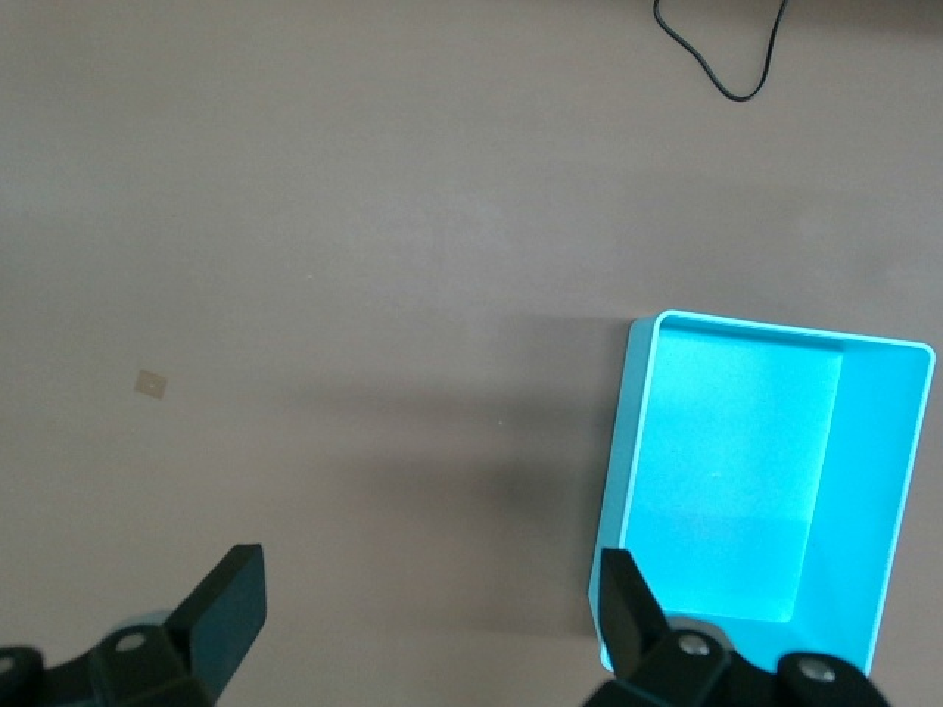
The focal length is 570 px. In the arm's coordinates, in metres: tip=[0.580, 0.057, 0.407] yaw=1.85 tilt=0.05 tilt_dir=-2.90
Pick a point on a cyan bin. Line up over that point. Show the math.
Cyan bin: at (634, 444)
Going straight down, the gripper lands at: (459, 389)
Error right in the image ≈ 0.150 m
Error up in the image ≈ -0.037 m
Image right, in the arm's axes = (cos(yaw), sin(yaw)) = (cos(1.85), sin(1.85)) = (-0.276, 0.961)
Image up, in the arm's axes = (-sin(yaw), cos(yaw)) = (-0.961, -0.276)
Move = error right × image right + error up × image up = 0.150 × (-0.276, 0.961) + (-0.037) × (-0.961, -0.276) = (-0.006, 0.154) m
New position = tip + move = (0.580, 0.057) + (-0.006, 0.154) = (0.574, 0.211) m
Distance to move = √((-0.006)² + 0.154²) = 0.154 m
Already lined up (within 0.02 m)? 0.154 ≥ 0.02, so no
